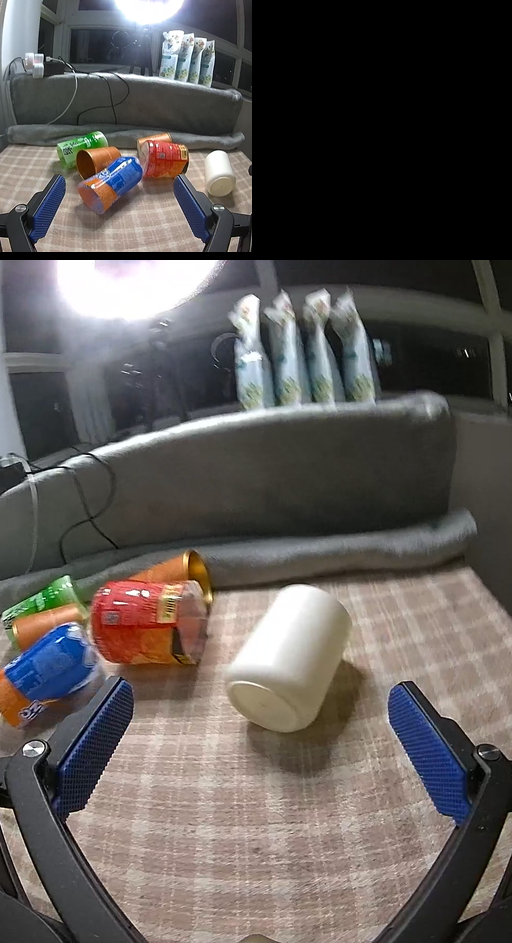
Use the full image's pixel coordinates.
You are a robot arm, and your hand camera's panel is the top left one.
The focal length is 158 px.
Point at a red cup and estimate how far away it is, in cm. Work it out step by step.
Pixel: (163, 159)
Endpoints: (163, 177), (164, 141)
Apparent size = sqrt((164 - 163)^2 + (177 - 141)^2) = 36 px
True size: about 7.5 cm
Depth = focal length * true size / apparent size = 158 * 7.5 / 36 = 32.9 cm
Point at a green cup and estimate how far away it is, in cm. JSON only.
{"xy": [83, 141], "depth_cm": 35.7}
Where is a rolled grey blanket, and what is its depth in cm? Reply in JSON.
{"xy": [199, 139], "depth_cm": 45.2}
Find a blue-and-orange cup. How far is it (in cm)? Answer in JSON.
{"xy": [110, 183], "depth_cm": 24.7}
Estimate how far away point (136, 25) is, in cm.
46.0
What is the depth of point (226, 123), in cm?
50.1
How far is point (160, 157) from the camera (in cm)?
30.5
